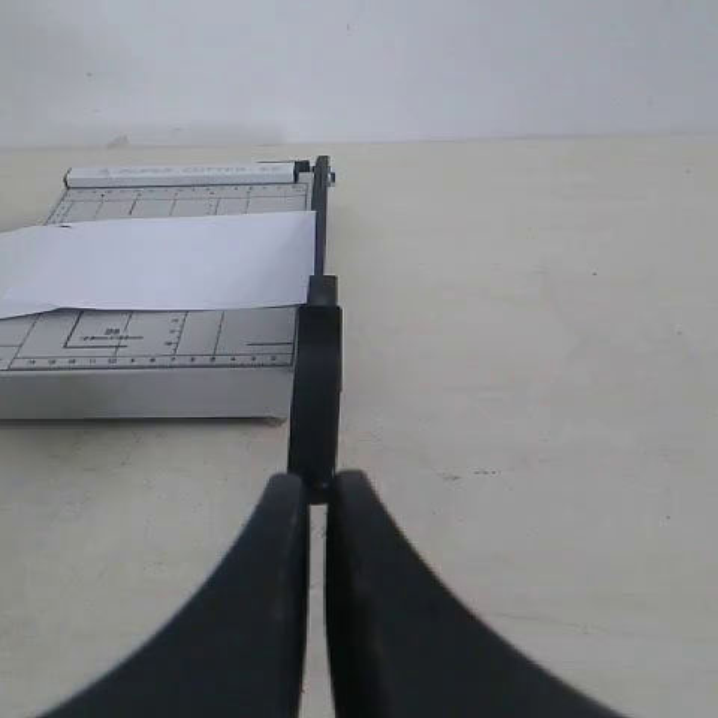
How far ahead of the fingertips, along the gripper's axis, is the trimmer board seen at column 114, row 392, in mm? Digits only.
236
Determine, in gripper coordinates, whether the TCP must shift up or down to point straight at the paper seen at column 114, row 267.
down
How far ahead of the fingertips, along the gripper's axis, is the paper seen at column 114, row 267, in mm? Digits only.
323
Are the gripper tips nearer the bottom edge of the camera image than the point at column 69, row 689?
no
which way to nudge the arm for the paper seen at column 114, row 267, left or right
left
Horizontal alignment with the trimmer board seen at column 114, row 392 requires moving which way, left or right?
left
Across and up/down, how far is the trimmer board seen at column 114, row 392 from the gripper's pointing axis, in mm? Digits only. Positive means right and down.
[-101, 88]
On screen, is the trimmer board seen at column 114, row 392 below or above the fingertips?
above
